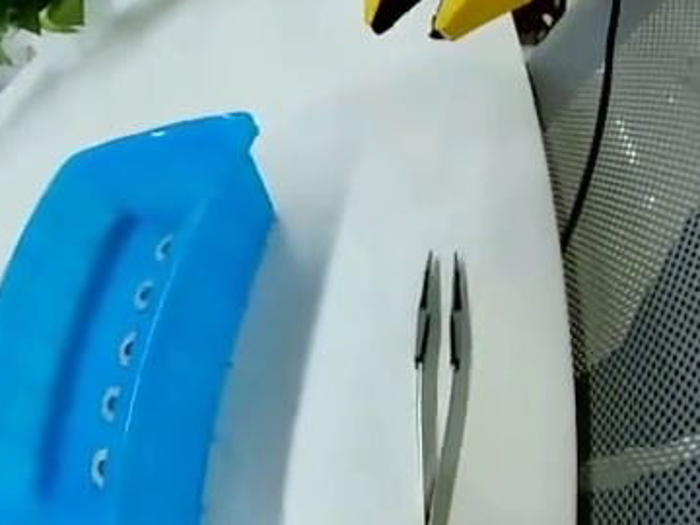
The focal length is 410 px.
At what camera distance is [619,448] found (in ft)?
0.414

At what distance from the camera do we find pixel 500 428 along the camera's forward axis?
12.1 cm

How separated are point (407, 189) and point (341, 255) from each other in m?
0.045

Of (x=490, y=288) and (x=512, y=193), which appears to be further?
(x=512, y=193)

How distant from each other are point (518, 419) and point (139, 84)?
405 millimetres

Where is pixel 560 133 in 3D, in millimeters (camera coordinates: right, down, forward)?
(119, -84, 216)

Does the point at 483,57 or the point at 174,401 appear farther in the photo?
the point at 483,57

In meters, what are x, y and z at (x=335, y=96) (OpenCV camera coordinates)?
(-0.013, -0.103, 0.238)

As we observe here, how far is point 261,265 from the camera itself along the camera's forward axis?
0.176 metres

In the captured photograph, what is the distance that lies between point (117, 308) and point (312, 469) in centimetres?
12.5

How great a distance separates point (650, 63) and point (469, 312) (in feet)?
0.580

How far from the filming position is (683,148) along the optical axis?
15.3 cm

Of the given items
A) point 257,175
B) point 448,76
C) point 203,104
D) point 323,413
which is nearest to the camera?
point 323,413

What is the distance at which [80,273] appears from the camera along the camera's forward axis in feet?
0.604

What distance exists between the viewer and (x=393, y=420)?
0.130m

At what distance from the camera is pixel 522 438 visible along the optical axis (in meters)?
0.117

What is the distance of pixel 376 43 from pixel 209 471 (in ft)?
0.931

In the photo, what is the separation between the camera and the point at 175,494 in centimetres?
10.9

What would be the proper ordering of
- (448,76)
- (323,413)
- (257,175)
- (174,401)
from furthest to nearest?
(448,76), (257,175), (323,413), (174,401)

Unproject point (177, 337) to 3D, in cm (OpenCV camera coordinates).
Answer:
(-5.4, 2.0, 11.9)

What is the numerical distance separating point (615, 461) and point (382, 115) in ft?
0.677

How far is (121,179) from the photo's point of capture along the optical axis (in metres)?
0.185

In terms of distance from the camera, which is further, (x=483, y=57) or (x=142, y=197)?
(x=483, y=57)
